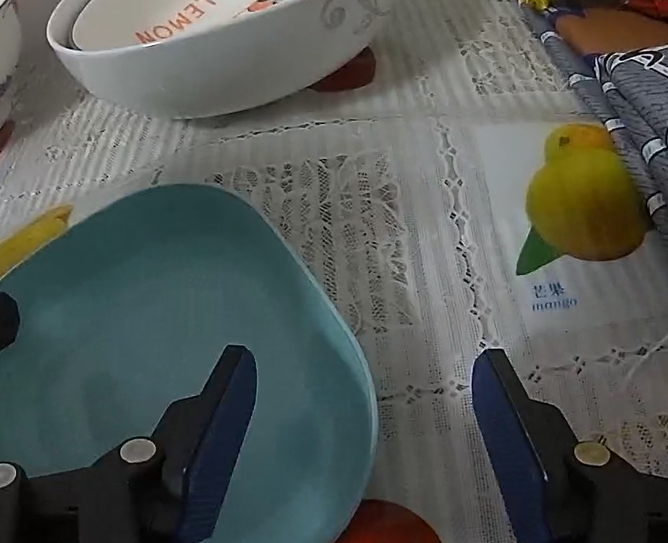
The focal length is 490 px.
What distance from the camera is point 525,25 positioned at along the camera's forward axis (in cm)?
24.5

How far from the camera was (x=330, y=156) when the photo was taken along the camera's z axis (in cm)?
20.0

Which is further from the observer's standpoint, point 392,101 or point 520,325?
point 392,101

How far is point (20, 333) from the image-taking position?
0.156m

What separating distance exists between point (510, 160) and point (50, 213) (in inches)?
8.47

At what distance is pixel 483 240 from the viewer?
17.2 centimetres

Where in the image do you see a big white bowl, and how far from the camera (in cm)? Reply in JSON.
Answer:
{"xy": [227, 68], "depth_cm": 17.6}

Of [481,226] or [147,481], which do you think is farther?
[481,226]

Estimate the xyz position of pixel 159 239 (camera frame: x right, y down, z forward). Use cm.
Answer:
(-6.4, -1.1, 17.0)

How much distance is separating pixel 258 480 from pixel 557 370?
0.098 m

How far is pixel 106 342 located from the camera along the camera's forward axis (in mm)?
162

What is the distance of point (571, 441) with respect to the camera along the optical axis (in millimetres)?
75

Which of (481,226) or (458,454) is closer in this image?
(458,454)

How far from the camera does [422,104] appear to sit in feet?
0.711

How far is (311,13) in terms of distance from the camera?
163 millimetres

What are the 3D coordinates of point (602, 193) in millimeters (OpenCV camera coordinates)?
(106, -30, 171)

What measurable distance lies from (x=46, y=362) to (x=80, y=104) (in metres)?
0.187

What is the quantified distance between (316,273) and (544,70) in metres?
0.161
